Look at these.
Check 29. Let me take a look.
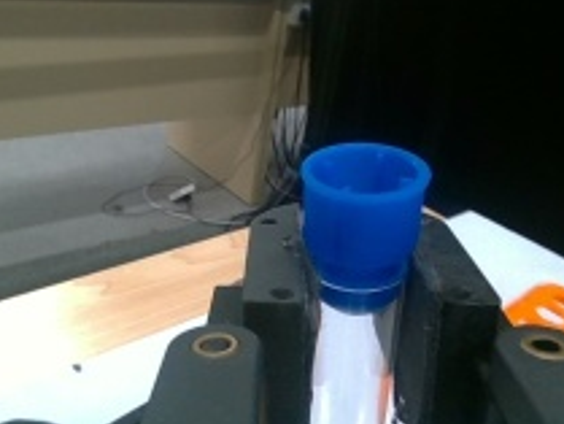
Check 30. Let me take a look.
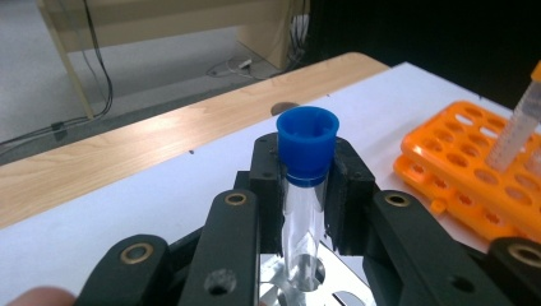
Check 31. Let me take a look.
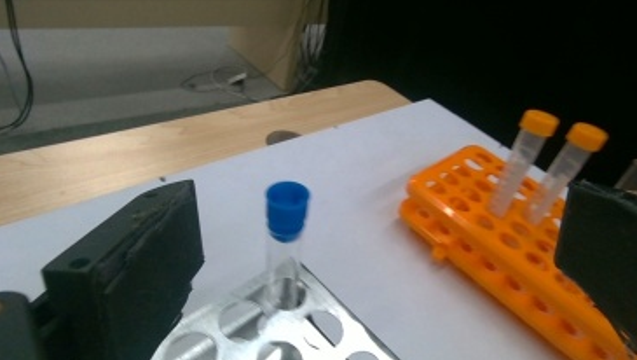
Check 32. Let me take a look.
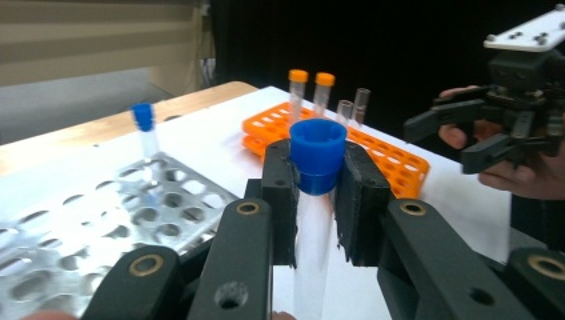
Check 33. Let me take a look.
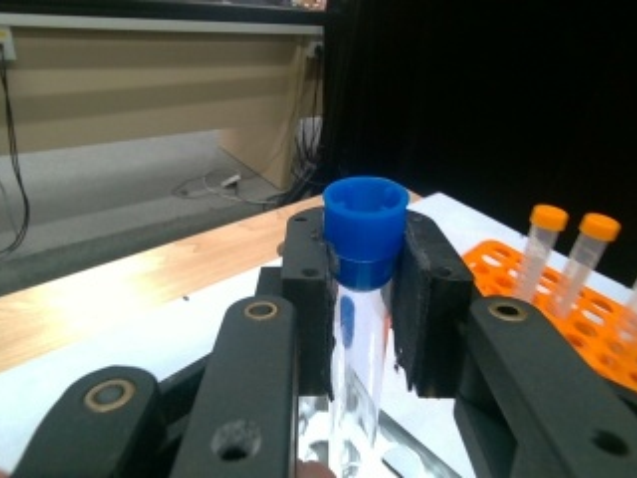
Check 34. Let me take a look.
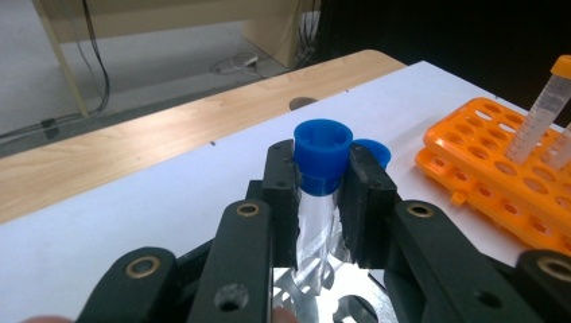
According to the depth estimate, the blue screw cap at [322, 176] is 9 cm from the camera.
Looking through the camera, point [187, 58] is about 183 cm away.
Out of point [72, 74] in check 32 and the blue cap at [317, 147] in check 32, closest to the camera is the blue cap at [317, 147] in check 32.
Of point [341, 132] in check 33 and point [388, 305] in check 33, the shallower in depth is point [388, 305] in check 33.
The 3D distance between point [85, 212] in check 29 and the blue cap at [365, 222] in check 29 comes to 183 cm.
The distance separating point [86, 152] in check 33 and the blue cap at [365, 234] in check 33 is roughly 230 cm.
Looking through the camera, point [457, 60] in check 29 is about 127 cm away.
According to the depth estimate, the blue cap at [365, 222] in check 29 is 9 cm from the camera.
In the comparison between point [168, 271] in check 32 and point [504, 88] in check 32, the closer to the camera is point [168, 271] in check 32.
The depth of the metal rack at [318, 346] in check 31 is 15 cm.
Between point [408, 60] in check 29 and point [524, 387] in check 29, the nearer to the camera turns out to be point [524, 387] in check 29.
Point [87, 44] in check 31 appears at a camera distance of 187 cm.
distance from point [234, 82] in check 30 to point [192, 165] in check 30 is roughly 152 cm
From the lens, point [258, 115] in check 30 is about 36 cm away.
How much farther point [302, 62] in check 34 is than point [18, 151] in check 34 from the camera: 59 cm.
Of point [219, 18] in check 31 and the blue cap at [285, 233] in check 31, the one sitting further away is point [219, 18] in check 31.
